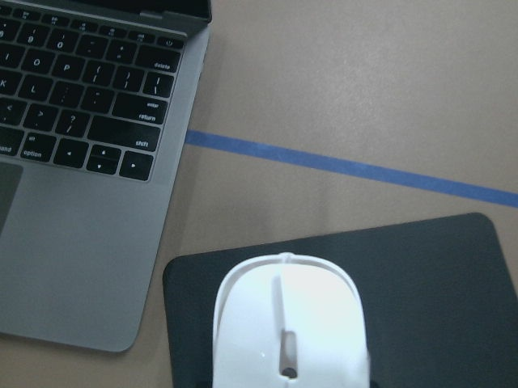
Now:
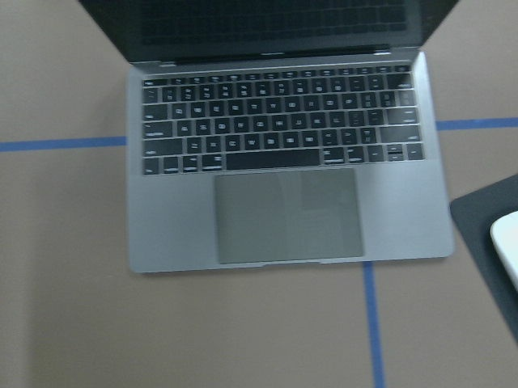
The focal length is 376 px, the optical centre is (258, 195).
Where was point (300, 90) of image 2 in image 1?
[1, 33]
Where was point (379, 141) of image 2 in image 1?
[85, 137]
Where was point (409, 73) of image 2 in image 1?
[177, 51]
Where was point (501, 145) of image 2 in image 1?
[282, 192]
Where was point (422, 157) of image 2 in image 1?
[144, 176]
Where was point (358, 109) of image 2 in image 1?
[75, 82]
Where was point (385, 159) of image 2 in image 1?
[83, 166]
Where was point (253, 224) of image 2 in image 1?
out of view
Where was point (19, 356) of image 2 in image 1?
out of view
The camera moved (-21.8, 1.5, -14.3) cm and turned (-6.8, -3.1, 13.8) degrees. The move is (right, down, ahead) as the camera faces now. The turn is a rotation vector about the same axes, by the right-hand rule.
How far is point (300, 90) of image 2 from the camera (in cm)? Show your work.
Match in image 1: (1, 33)
Lens distortion: small
With the camera's turn undone = (1, 33) rotated by (6.8, 3.1, -13.8) degrees = (-18, 51)
Parallax in x = -18 - 300 = -318 px
Pixels from centre = -18 - 258 = -276 px
Depth = (focal length × move right - pixels from centre × move ahead) / parallax = (376 × (-21.8) - (-276) × (-14.3)) / (-318) = (-8196.8 - 3946.8) / (-318) = -12143.6 / (-318) = 38.2 cm
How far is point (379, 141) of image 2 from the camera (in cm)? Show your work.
Match in image 1: (85, 137)
Lens distortion: small
With the camera's turn undone = (85, 137) rotated by (6.8, 3.1, -13.8) degrees = (92, 134)
Parallax in x = 92 - 379 = -287 px
Pixels from centre = 92 - 258 = -166 px
Depth = (focal length × move right - pixels from centre × move ahead) / parallax = (376 × (-21.8) - (-166) × (-14.3)) / (-287) = (-8196.8 - 2373.8) / (-287) = -10570.6 / (-287) = 36.8 cm
